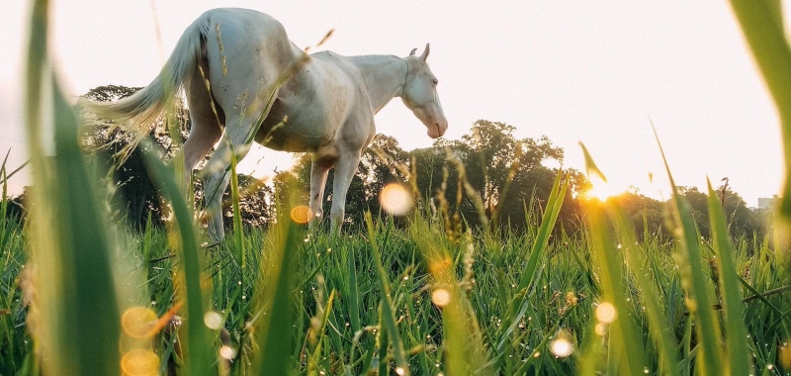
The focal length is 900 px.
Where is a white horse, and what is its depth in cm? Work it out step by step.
Pixel: (302, 104)
Endpoints: (82, 101), (444, 116)
Apparent span = sqrt((444 - 82)**2 + (116 - 101)**2) = 362 px
Actual span ~ 195.0 cm
Depth = focal length * actual span / apparent span = 900 * 195.0 / 362 = 484.8 cm
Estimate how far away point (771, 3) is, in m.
1.568
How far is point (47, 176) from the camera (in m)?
1.582
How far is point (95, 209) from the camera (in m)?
1.582
